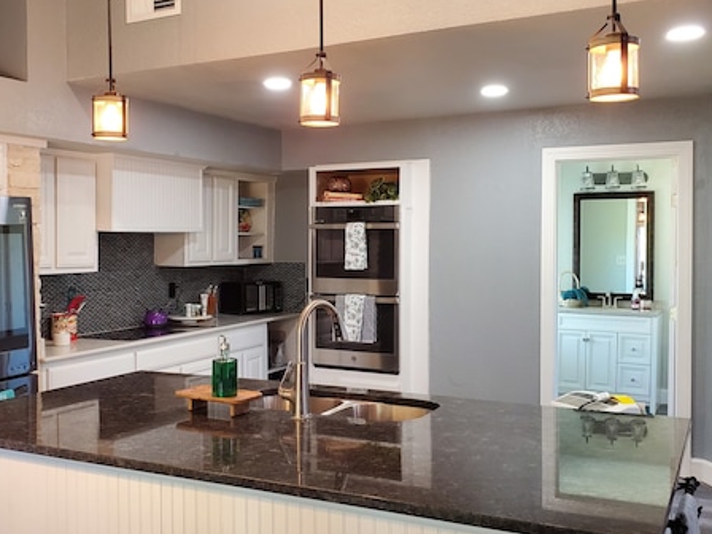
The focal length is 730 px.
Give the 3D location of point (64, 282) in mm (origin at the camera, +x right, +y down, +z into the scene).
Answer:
(-1844, 95, 4560)

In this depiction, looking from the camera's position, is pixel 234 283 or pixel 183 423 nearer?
pixel 183 423

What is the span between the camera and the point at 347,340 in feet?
17.6

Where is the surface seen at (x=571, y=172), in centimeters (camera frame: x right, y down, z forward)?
(187, -83, 644)

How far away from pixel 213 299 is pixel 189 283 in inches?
9.1

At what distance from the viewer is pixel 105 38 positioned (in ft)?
11.9

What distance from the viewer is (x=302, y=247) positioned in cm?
616

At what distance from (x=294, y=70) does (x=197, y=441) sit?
2.05m

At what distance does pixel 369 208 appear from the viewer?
5.27 metres

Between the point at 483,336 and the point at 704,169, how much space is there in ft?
5.61

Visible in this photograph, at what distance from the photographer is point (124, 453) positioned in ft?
6.31

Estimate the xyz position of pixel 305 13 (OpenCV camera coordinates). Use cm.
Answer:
(-21, -109, 310)

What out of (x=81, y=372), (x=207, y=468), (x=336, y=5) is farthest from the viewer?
(x=81, y=372)

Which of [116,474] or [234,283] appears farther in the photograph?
[234,283]

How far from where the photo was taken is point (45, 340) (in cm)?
432

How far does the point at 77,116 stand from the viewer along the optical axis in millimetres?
3849

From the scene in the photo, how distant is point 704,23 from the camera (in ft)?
9.31

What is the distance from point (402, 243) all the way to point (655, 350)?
224cm

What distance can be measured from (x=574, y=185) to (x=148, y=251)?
3658mm

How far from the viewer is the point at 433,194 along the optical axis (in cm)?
516

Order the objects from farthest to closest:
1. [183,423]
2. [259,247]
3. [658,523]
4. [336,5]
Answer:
[259,247] > [336,5] > [183,423] > [658,523]

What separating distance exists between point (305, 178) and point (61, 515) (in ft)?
14.1

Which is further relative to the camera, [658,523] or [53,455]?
[53,455]
